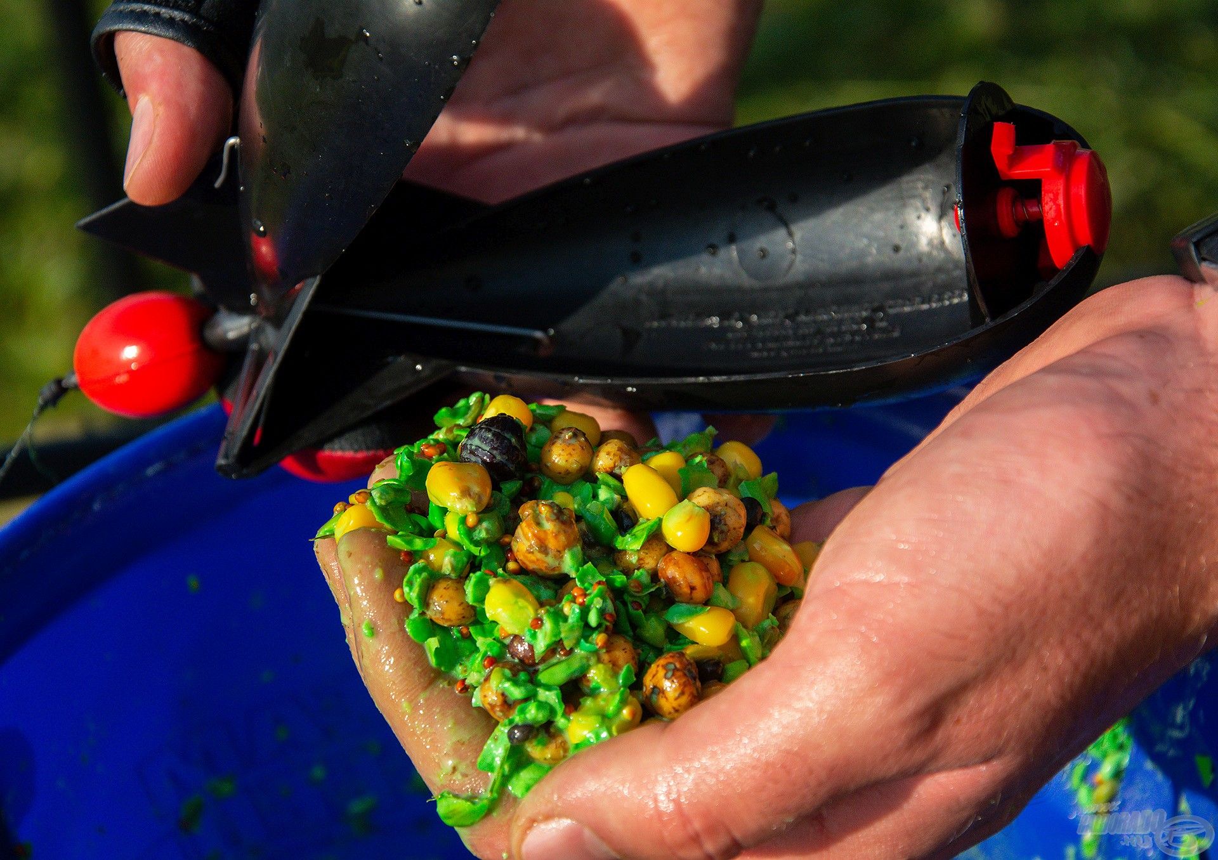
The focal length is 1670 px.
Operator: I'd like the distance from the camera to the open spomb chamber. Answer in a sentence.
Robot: Looking through the camera, the open spomb chamber is about 326 millimetres away.
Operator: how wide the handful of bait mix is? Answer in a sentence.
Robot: The true width of the handful of bait mix is 76 millimetres.
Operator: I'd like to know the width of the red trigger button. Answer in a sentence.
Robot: Edge to edge, the red trigger button spans 27 millimetres.
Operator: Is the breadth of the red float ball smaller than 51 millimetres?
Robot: Yes.
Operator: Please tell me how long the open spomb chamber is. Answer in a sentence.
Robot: Lengthwise, the open spomb chamber comes in at around 190 millimetres.
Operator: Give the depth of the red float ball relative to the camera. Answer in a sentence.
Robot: The distance between the lens and the red float ball is 312 millimetres.
